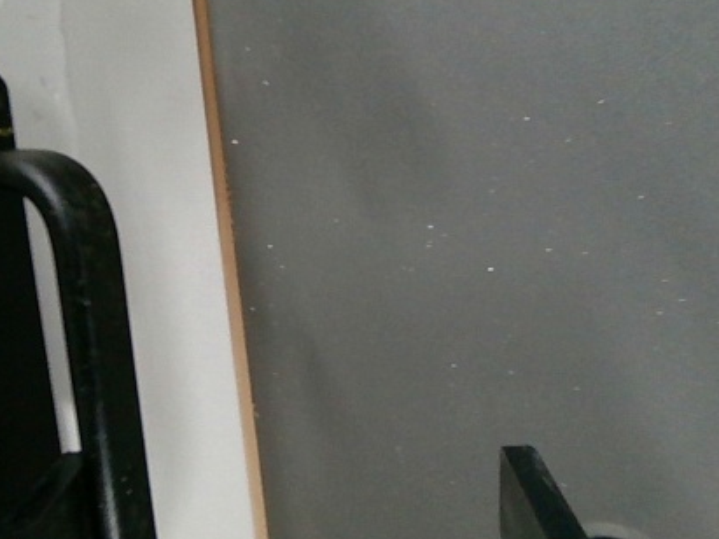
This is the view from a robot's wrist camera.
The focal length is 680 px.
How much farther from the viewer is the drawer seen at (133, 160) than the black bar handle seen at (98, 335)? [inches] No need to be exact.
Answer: 4 inches
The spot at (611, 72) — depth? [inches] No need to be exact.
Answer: 10 inches
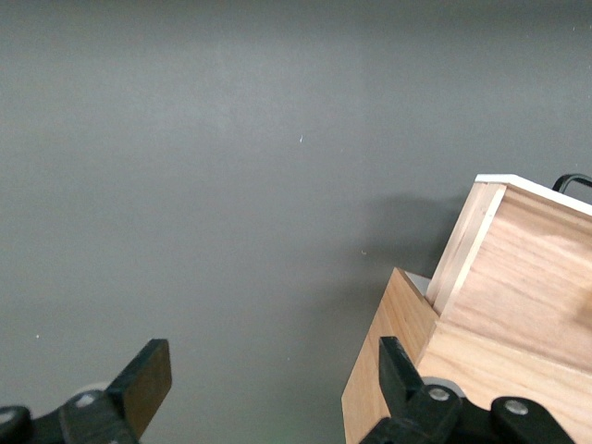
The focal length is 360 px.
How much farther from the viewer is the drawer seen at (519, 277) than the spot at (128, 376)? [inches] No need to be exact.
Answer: 14 inches
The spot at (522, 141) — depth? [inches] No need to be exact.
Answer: 21 inches
